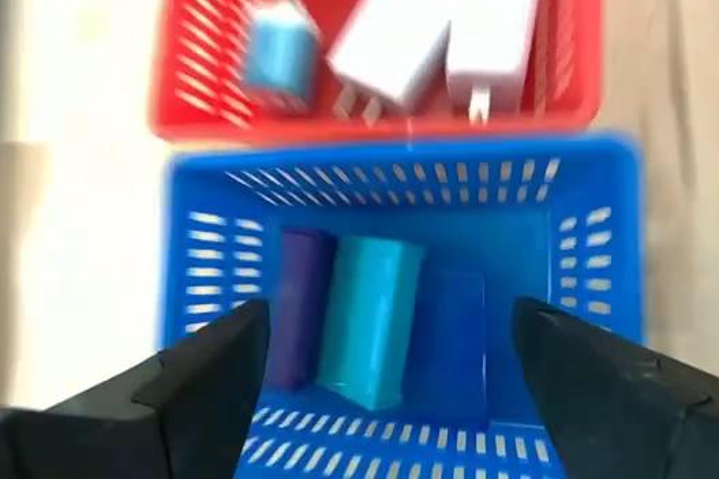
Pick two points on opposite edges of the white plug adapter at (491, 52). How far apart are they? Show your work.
Real size ~ 2.6 cm
Endpoints: (449, 45), (527, 58)
Size in pixels = sqrt((527 - 449)**2 + (58 - 45)**2) = 79 px
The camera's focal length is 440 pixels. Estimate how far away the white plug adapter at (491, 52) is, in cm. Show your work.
Depth = focal length * real size / size in pixels = 440 * 2.6 / 79 = 14.5 cm
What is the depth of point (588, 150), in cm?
12.2
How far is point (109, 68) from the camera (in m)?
0.245
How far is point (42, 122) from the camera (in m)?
0.256
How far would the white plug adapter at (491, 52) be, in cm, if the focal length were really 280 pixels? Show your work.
Depth = focal length * real size / size in pixels = 280 * 2.6 / 79 = 9.2 cm
